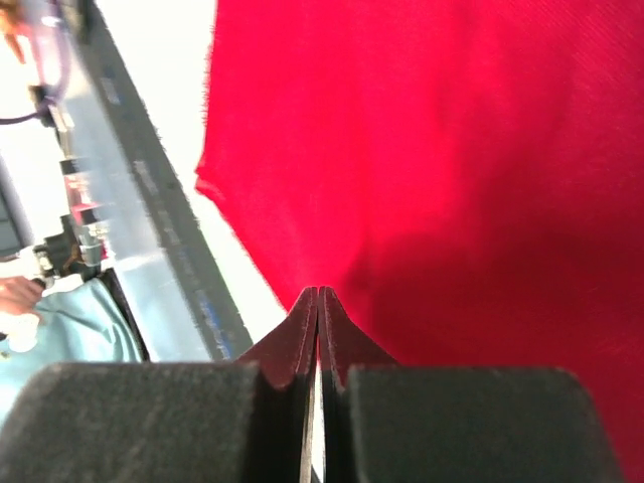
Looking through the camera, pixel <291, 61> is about 14.9 cm away.
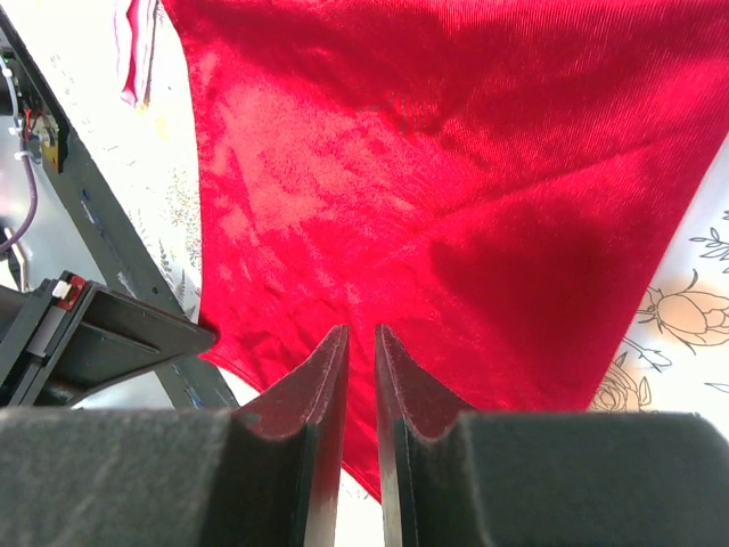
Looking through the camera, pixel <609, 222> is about 12.6 cm away.
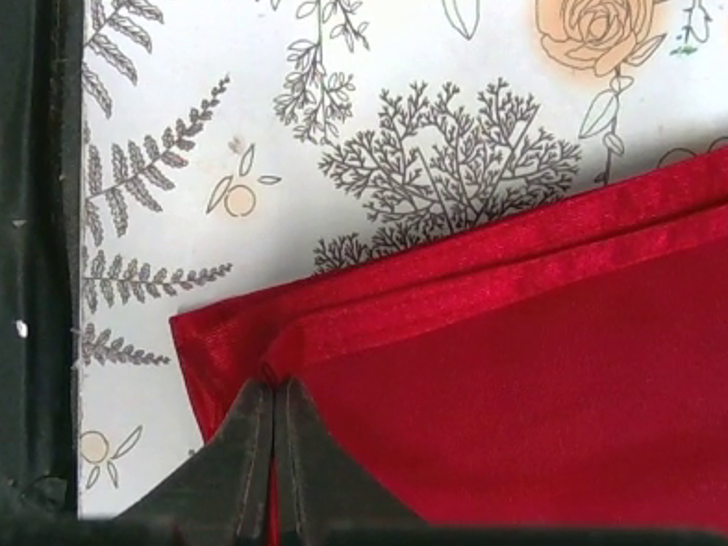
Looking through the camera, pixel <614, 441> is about 18.1 cm away.
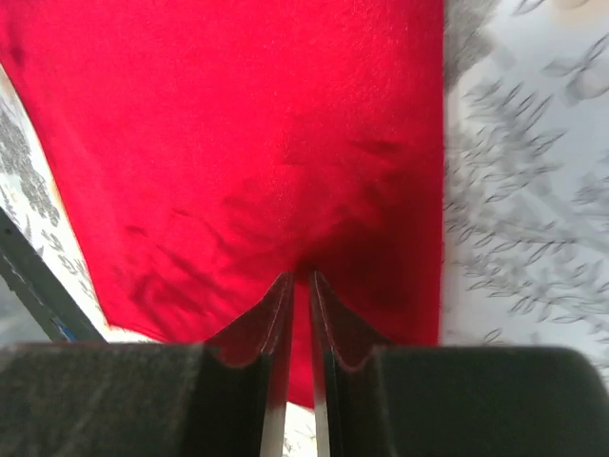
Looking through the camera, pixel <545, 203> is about 9.8 cm away.
